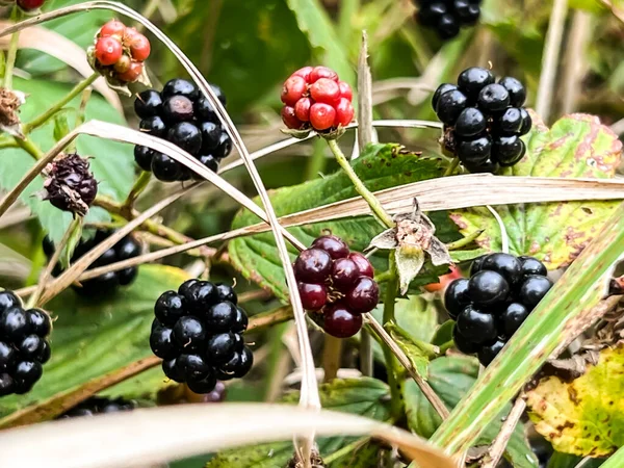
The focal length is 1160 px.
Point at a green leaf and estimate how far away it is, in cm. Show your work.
Location: (320, 193)
Opposite edges: (235, 266), (435, 160)
Apparent size = √((435 − 235)² + (266 − 160)²) = 226 px
True size ≈ 4.3 cm
Distance = focal length × true size ÷ apparent size = 1160 × 4.3 ÷ 226 = 22.1 cm
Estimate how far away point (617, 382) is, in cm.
19.4
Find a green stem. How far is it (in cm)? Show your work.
Location: (387, 352)
Opposite edges: (391, 252), (395, 418)
Apparent size = √((395 − 391)² + (418 − 252)²) = 166 px
True size ≈ 3.0 cm
Distance = focal length × true size ÷ apparent size = 1160 × 3.0 ÷ 166 = 21.0 cm
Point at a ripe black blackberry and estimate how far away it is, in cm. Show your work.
Location: (201, 335)
Opposite edges: (184, 282), (213, 389)
Apparent size = √((213 − 184)² + (389 − 282)²) = 111 px
True size ≈ 1.8 cm
Distance = focal length × true size ÷ apparent size = 1160 × 1.8 ÷ 111 = 18.8 cm
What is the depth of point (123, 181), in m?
0.241
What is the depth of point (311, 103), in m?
0.200
